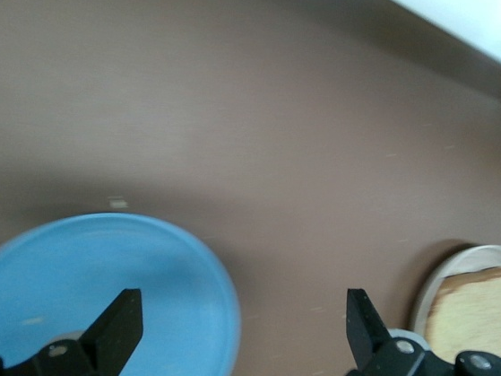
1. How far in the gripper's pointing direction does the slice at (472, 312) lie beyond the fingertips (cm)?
about 22 centimetres
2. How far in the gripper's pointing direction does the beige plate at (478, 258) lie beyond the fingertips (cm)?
about 24 centimetres
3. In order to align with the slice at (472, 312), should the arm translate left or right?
right
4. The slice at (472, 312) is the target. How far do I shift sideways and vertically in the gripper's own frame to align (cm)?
right 24 centimetres and down 13 centimetres
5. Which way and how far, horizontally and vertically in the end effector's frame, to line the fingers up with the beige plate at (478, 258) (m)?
right 0.26 metres and down 0.07 metres
